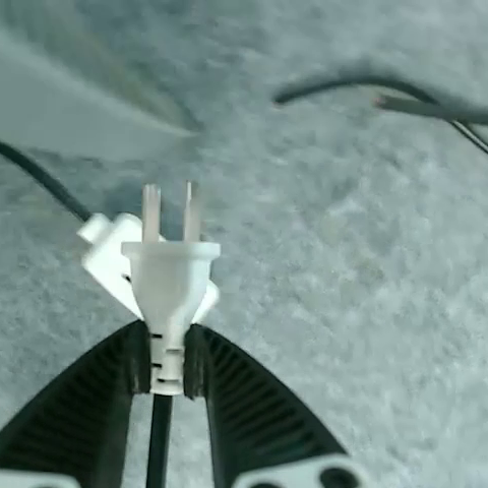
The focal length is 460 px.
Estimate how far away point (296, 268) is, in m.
0.20
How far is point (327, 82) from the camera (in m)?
0.19
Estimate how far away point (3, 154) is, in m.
0.18
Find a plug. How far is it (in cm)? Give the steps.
Position in the image: (171, 271)
Edge pixels: (134, 295), (209, 280)
Apparent size = √((209 − 134)² + (295 − 280)²) = 76 px
Physical size ≈ 2.1 cm
Distance = focal length × physical size / apparent size = 460 × 2.1 / 76 = 12.7 cm
